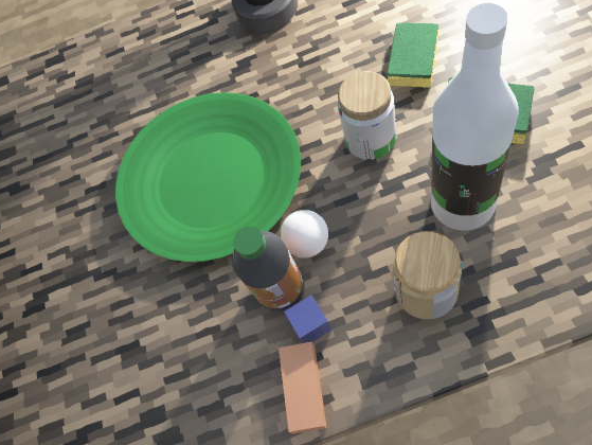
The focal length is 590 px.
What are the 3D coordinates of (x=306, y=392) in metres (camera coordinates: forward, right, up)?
(0.625, 0.011, -0.181)

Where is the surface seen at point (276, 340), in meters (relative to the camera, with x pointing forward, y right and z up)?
(0.678, -0.022, -0.136)

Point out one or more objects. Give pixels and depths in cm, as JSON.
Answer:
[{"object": "jar", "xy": [368, 114], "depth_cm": 66.7}, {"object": "ball", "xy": [304, 233], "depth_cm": 66.9}, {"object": "block", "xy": [302, 388], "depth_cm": 62.8}]

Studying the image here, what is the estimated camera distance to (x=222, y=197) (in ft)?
2.525

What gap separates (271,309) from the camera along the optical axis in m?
0.689

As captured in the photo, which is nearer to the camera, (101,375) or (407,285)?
(407,285)

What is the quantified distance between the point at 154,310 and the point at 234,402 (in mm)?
155

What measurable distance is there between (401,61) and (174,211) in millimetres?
358

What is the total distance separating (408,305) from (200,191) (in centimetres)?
31.7

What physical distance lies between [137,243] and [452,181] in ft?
1.348

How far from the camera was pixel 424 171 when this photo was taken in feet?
2.405

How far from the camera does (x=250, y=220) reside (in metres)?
0.740

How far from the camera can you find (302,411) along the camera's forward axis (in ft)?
2.026

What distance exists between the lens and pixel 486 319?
2.102 feet

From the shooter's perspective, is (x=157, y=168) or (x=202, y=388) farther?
(x=157, y=168)

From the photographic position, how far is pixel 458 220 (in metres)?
0.670

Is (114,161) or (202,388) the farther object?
(114,161)

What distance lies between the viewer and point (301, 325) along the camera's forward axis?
64.2cm
